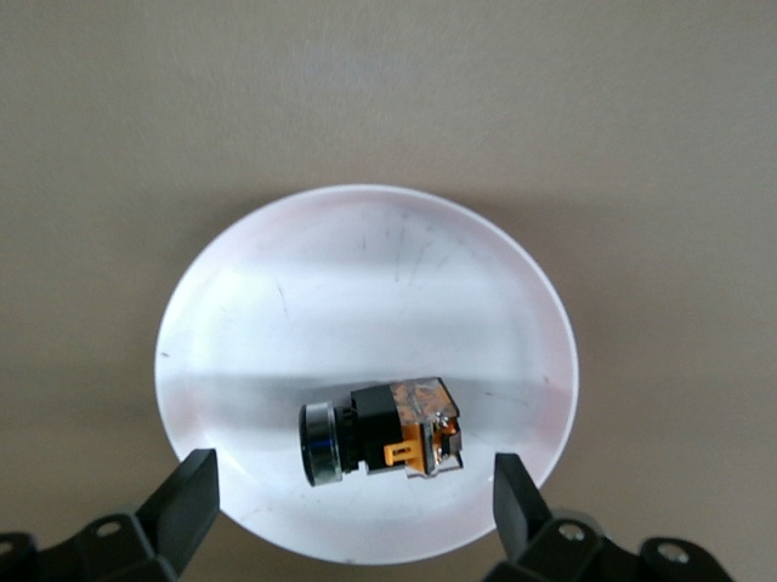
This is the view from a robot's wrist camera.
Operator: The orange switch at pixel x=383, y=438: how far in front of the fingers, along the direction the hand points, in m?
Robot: About 0.03 metres, forward only.
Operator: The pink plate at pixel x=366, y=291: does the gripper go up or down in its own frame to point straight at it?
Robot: Go up.
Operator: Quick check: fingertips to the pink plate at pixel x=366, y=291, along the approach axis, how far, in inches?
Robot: 2 inches from the fingertips.
